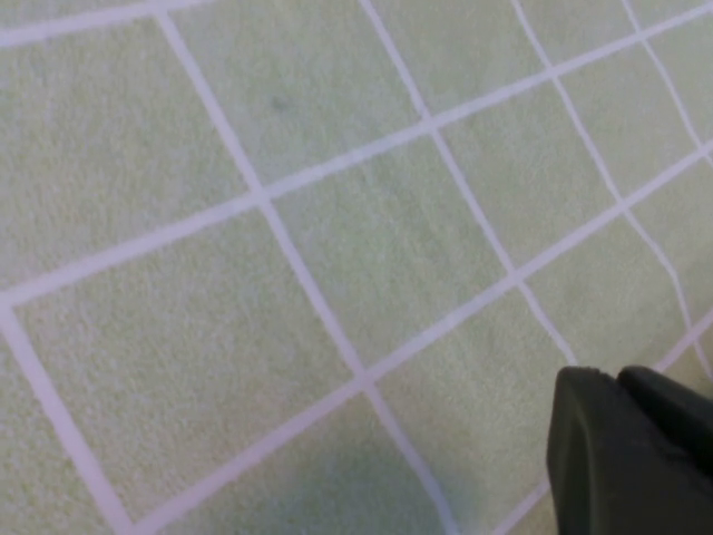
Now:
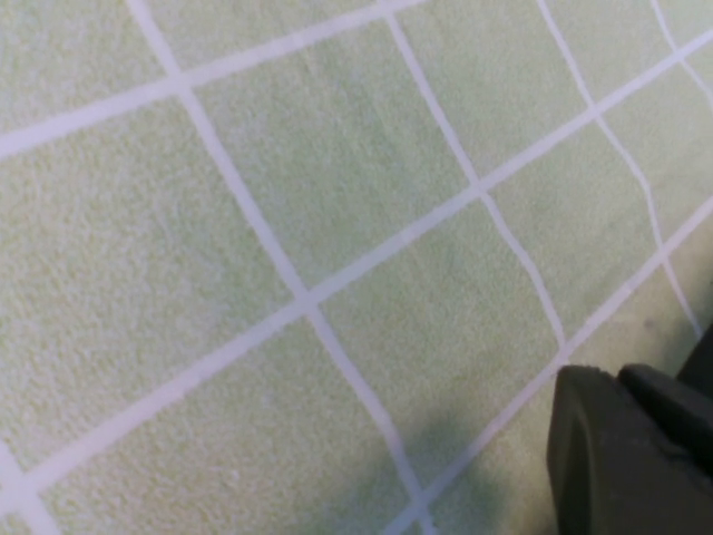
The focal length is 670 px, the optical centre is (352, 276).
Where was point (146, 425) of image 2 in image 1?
[230, 485]
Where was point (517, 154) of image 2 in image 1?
[550, 246]
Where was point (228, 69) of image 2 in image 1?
[300, 183]
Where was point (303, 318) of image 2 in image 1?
[361, 394]
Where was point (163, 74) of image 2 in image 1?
[247, 189]
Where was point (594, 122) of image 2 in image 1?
[622, 215]
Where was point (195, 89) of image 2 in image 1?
[273, 200]
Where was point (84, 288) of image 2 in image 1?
[183, 367]
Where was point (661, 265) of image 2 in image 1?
[691, 346]
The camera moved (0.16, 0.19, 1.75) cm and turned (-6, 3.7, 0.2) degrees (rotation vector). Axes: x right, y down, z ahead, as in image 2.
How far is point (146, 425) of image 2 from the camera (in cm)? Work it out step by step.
Same point in image 1: (230, 485)
Lens distortion: small
Without the rotation = (230, 485) rotated by (6, -3.7, -0.2) degrees = (189, 413)
Parallax in x = 189 - 146 = 43 px
Pixels from centre = 189 - 352 = -163 px
Depth = (focal length × move right - pixels from centre × move ahead) / parallax = (670 × 0.16 - (-163) × 1.75) / 43 = (107.2 - (-285.25)) / 43 = 392.45 / 43 = 9.1 cm
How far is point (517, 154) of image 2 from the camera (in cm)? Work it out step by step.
Same point in image 1: (550, 246)
Lens distortion: small
Without the rotation = (550, 246) rotated by (6, -3.7, -0.2) degrees = (505, 176)
Parallax in y = 176 - 154 = 22 px
Pixels from centre = 176 - 276 = -100 px
Depth = (focal length × move down - pixels from centre × move ahead) / parallax = (670 × 0.19 - (-100) × 1.75) / 22 = (127.3 - (-175)) / 22 = 302.3 / 22 = 13.7 cm
